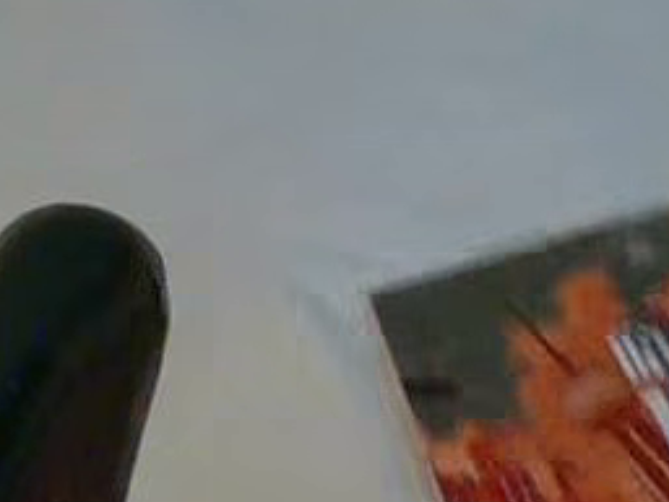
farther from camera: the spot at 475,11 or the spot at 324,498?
the spot at 475,11

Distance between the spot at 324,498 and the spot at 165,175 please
approximately 13.8cm

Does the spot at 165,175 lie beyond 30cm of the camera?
yes

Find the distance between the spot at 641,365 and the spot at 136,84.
approximately 21.4cm

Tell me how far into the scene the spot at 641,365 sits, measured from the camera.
approximately 27.2cm

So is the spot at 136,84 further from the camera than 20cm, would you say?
yes

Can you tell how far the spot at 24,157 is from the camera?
approximately 36.8cm

